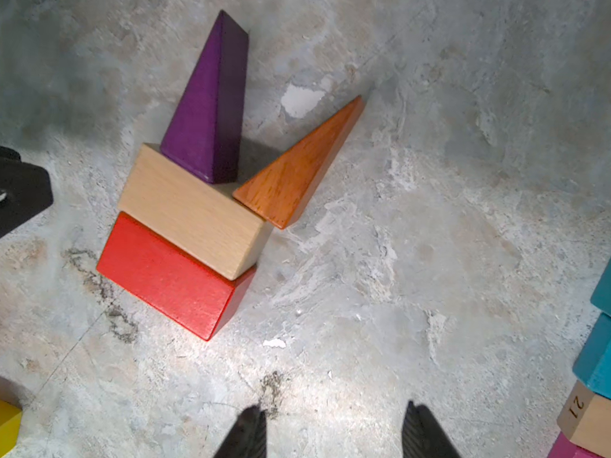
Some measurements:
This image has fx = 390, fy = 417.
<question>depth check: pixel (341,160) vs pixel (116,443), which is farther
Return JSON.</question>
<answer>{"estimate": "pixel (116,443)"}</answer>
<question>What's the range from the camera to pixel (558,112) in centimetres? Roughly is fine. Return JSON.</question>
<answer>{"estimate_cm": 17}</answer>
<question>how far pixel (124,121) from pixel (404,437)
Report lengths in centimetres. Roughly is fine. Return JSON.</question>
<answer>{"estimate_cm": 18}</answer>
<question>Judging from the image, how far is pixel (116,443) from pixel (341,160) in centimetres? Roughly is fine. Return JSON.</question>
<answer>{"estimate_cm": 19}</answer>
<question>Looking at this photo, would you say pixel (404,437) is nearer to the camera than pixel (336,98)? Return JSON.</question>
<answer>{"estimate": true}</answer>
<question>Tell me how far into the scene pixel (124,121) sits, measured from the camera. Report lengths in centimetres. Roughly is fine. Return JSON.</question>
<answer>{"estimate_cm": 20}</answer>
<question>Tell me if pixel (466,361) is nearer to the camera than 40 cm. Return JSON.</question>
<answer>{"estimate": true}</answer>
<question>Now find how far pixel (558,112) is from pixel (466,361). Report lengths in centimetres. Roughly is fine. Return JSON.</question>
<answer>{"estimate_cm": 11}</answer>
